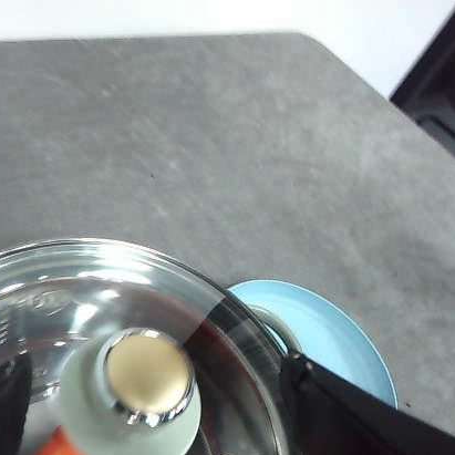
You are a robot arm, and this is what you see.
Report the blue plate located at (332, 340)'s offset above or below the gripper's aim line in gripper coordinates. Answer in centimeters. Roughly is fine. down by 18cm
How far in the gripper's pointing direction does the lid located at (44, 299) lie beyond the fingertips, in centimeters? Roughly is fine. 18cm
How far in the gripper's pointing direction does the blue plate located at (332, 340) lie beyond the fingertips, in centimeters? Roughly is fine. 35cm
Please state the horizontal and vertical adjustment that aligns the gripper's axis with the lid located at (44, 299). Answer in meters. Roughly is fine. left by 0.07m, down by 0.06m
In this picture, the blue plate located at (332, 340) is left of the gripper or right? right
